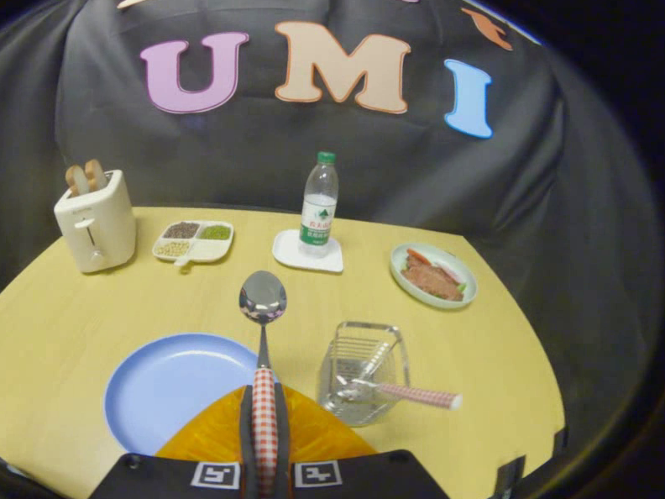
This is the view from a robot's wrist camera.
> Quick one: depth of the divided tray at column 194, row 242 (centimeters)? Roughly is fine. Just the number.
51
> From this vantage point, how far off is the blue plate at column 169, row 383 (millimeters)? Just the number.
248
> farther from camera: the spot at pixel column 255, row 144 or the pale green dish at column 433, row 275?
spot at pixel column 255, row 144
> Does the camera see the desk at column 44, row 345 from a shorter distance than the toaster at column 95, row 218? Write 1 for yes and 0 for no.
1
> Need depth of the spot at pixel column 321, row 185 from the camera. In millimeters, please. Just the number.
482
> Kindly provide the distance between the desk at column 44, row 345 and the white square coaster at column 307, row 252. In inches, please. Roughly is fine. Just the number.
21
